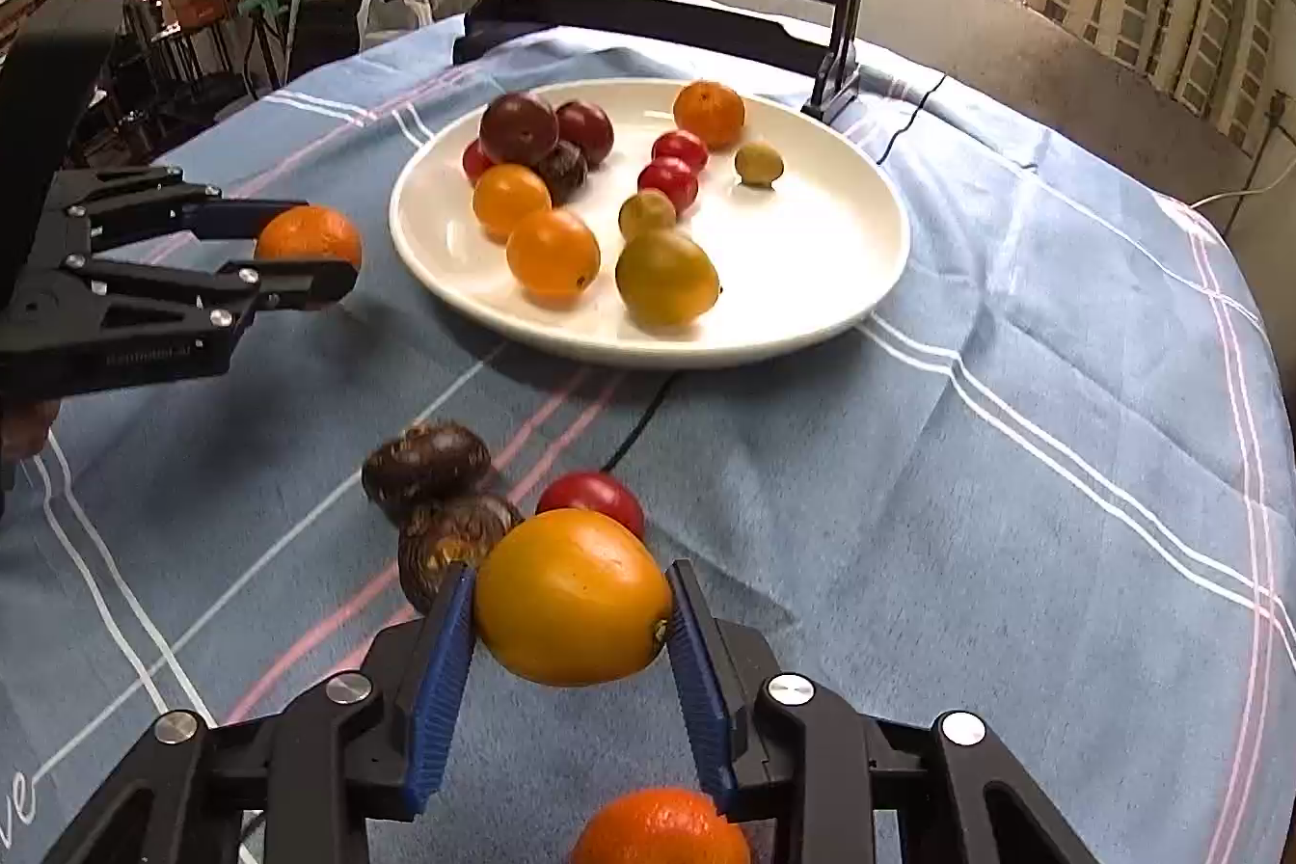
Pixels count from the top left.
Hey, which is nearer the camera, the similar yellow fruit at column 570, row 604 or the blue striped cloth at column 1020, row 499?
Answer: The similar yellow fruit.
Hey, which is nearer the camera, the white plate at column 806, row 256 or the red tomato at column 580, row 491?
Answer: The red tomato.
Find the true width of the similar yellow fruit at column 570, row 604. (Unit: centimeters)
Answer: 3.7 centimeters.
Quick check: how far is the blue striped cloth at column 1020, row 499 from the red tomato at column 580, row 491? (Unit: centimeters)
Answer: 17.7 centimeters.
